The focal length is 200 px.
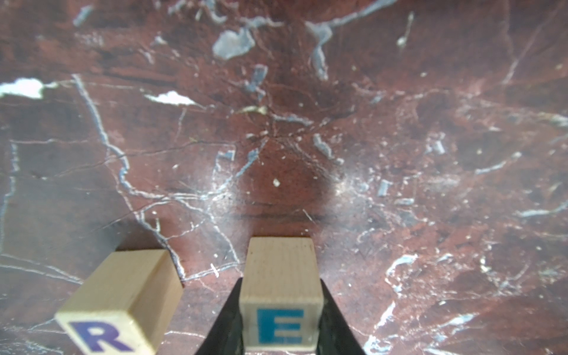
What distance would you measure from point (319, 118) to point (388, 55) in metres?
0.03

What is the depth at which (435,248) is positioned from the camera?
96 millimetres

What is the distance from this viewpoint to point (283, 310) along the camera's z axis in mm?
71

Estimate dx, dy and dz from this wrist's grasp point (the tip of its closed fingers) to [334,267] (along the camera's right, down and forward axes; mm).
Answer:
(28, -6, 7)

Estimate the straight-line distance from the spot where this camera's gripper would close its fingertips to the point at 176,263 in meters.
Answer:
0.06

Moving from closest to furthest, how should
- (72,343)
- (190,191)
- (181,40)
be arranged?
(181,40)
(190,191)
(72,343)

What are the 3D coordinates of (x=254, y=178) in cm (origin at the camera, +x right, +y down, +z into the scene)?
(-1.0, 0.1, 8.2)

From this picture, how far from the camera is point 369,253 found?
98 millimetres

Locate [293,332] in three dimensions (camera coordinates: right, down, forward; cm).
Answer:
(0.5, 5.5, 7.5)

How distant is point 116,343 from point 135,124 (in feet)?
0.27

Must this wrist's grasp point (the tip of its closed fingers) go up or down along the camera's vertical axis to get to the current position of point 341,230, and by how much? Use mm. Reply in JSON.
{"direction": "up", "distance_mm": 26}

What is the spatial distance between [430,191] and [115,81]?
12.5 centimetres

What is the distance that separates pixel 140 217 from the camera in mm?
91

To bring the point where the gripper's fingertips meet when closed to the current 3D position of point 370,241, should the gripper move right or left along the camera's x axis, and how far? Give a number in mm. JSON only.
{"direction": "right", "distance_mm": 43}

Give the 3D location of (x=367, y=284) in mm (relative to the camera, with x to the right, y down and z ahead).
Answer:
(47, 55, 107)

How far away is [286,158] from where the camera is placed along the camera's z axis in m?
0.08

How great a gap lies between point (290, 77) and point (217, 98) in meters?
0.03

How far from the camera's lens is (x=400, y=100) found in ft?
0.23

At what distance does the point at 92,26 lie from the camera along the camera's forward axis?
61 mm

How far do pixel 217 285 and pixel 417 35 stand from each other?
132 millimetres

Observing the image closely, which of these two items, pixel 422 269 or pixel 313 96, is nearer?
pixel 313 96

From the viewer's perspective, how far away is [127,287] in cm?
8.1

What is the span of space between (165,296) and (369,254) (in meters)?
0.10

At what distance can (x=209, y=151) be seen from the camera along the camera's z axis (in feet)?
0.25

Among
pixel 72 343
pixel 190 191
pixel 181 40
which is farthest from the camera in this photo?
pixel 72 343

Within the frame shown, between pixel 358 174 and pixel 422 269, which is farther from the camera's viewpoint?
pixel 422 269

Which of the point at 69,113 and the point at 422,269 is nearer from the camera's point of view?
the point at 69,113
